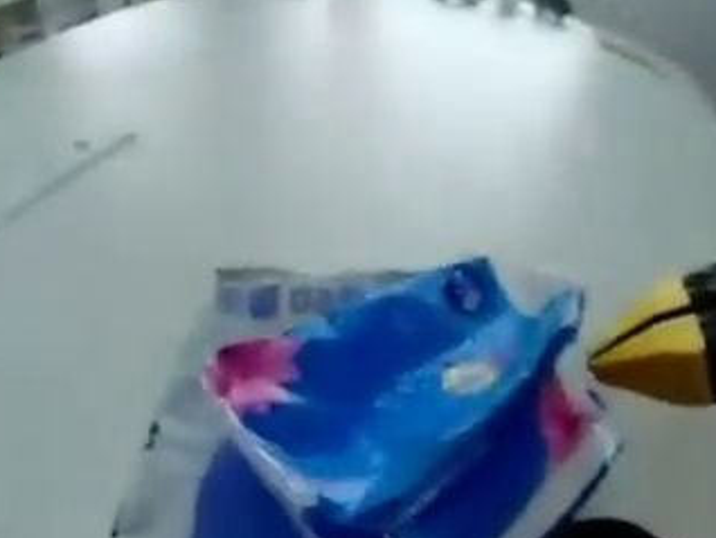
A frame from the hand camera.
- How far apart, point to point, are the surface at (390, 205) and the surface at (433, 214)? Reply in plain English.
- Best guess: 2.7 cm.
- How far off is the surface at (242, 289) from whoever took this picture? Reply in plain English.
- Maybe 20.4 cm.
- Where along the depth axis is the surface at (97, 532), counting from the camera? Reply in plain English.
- It's 13.5 cm away.
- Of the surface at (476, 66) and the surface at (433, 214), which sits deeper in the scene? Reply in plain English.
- It's the surface at (476, 66).
